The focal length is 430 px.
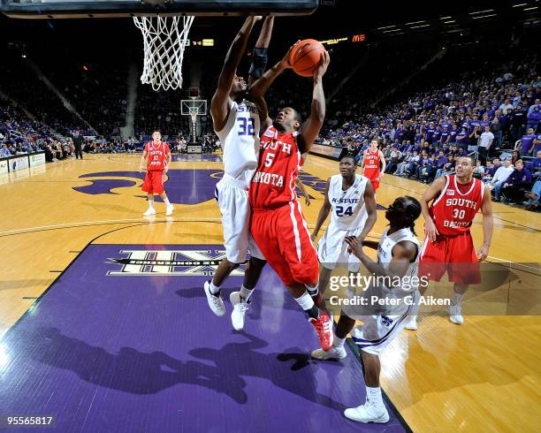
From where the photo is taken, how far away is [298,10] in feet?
12.0

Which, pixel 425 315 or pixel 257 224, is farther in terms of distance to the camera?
pixel 425 315

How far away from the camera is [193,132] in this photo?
28438 millimetres

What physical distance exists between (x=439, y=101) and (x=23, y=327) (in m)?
21.2

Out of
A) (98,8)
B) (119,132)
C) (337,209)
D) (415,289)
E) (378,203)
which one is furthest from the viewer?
(119,132)

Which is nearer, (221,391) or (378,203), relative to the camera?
(221,391)

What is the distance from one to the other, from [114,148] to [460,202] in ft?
83.6

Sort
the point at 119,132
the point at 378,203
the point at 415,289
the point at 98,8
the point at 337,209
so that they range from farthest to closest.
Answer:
1. the point at 119,132
2. the point at 378,203
3. the point at 337,209
4. the point at 98,8
5. the point at 415,289

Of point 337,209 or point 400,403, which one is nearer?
point 400,403

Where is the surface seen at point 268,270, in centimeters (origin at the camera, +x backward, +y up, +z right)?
(-571, -72, -3)

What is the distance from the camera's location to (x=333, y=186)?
4570 millimetres

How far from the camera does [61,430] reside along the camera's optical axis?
2.54 metres

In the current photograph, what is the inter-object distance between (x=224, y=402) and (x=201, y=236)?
178 inches

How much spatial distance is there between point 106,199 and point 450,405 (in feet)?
30.0

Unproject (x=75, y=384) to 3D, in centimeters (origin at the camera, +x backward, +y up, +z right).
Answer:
(-302, -119, -137)

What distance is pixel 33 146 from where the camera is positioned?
1903cm

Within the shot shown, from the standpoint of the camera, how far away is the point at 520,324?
4379 millimetres

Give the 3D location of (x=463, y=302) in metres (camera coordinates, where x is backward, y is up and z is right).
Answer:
(-4.84, -0.97, 2.18)

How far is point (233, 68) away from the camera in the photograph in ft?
9.09

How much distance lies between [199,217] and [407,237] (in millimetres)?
6320

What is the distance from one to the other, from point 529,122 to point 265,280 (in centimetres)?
1233

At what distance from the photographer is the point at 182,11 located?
3.70m

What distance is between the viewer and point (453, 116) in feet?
58.3
